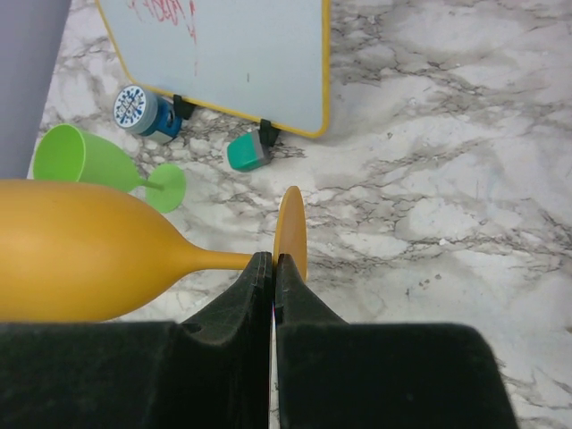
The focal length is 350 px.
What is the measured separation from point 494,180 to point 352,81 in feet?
0.650

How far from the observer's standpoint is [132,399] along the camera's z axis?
0.029 metres

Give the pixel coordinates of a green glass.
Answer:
(89, 161)

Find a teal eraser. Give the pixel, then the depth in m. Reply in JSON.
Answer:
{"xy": [248, 150], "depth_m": 0.449}

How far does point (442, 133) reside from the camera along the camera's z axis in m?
0.382

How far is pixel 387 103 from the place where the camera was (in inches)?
16.13

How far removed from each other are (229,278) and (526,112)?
1.281 feet

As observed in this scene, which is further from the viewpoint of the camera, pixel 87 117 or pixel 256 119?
pixel 87 117

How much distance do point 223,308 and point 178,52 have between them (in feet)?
1.436

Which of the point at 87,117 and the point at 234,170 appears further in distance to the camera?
the point at 87,117

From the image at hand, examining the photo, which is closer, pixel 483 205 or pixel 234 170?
pixel 483 205

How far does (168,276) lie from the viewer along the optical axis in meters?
0.173

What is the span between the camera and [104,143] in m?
0.391

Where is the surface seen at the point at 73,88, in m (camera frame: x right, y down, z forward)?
(-0.393, -0.236, 0.633)

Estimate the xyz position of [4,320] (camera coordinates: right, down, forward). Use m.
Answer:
(-0.146, 0.053, 0.177)

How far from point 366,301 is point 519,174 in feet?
0.674

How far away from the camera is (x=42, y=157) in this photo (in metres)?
0.395

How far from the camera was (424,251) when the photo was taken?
37.7cm

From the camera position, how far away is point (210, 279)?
47.8cm
